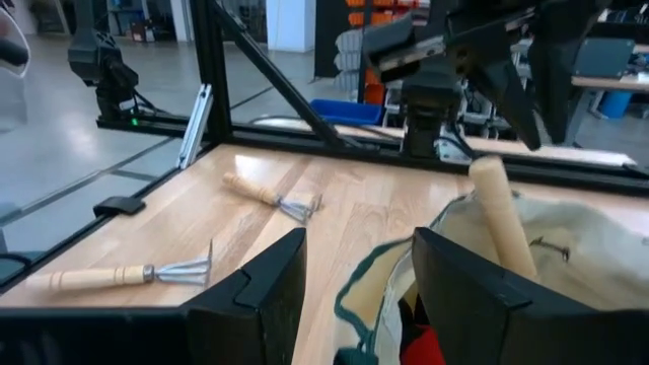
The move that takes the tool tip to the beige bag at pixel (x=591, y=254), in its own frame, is 5 inches right, 2 inches down and 3 inches forward.
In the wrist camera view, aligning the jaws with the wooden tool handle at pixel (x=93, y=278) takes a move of 9 inches left and 5 inches down.
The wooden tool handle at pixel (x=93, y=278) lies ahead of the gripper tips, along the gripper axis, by 6 inches.
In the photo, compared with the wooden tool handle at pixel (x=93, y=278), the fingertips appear higher.
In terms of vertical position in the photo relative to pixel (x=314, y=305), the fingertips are further up.
